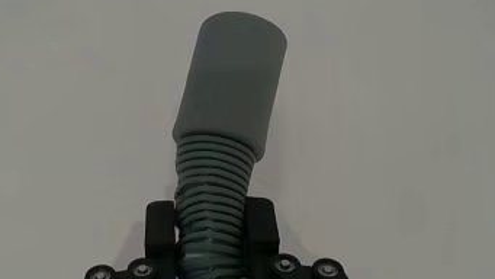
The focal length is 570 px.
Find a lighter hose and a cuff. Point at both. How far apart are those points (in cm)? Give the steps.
Lighter hose: pixel (211, 182), depth ≈ 16.2 cm
Cuff: pixel (228, 86), depth ≈ 16.9 cm
Difference across the image ≈ 2.9 cm
Depth difference = 16.9 − 16.2 = 0.7 cm
Distance = √(difference across the image² + depth difference²) = √(2.9² + 0.7²) = 3.0 cm
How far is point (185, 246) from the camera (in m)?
0.158
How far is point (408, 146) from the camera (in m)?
0.277
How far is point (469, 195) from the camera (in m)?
0.267
